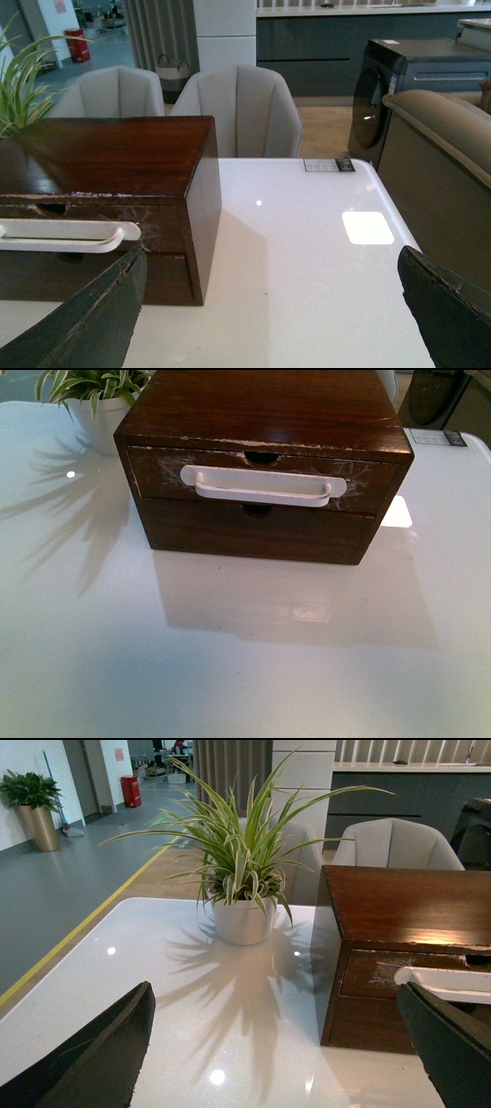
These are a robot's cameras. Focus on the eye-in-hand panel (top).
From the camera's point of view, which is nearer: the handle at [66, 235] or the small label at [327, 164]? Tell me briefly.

The closer one is the handle.

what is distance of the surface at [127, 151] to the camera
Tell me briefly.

It's 445 mm away.

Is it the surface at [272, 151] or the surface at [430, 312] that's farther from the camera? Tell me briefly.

The surface at [272, 151] is farther.

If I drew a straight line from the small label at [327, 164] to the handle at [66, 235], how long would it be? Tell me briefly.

About 669 mm.

